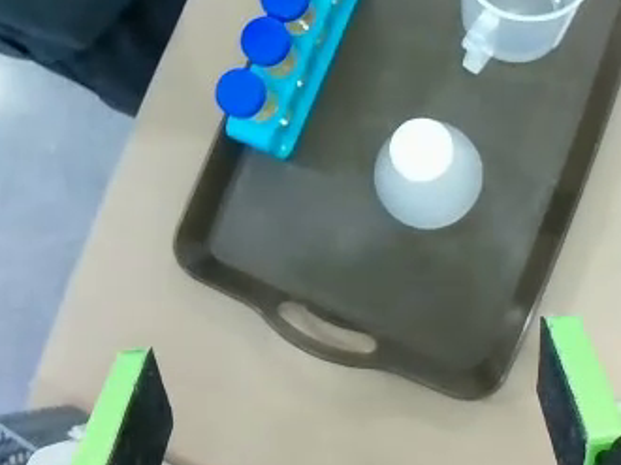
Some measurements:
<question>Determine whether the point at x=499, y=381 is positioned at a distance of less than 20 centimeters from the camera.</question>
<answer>no</answer>
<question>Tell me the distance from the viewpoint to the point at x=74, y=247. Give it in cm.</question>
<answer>159.6 centimeters</answer>
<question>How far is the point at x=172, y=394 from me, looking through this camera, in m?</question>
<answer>0.582 meters</answer>
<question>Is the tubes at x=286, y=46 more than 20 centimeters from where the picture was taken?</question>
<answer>yes</answer>
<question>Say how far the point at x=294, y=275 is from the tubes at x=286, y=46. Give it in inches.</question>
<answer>7.6 inches</answer>
